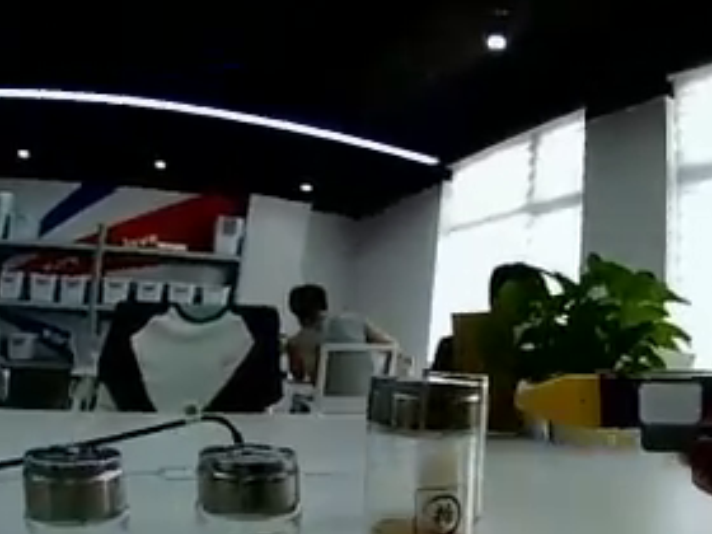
Depth estimate for the taller bottle seen at (423, 504), please.
Somewhere near 0.22 metres.
Let me know how far beyond the spot at (634, 214) the spot at (314, 207) sits along the viewing direction.
Around 3.16 metres deeper.
Tell me the distance from the viewpoint to the spot at (634, 265).
Depth: 2.65 metres.
depth of the spot at (631, 128)
I'd estimate 2.85 metres.
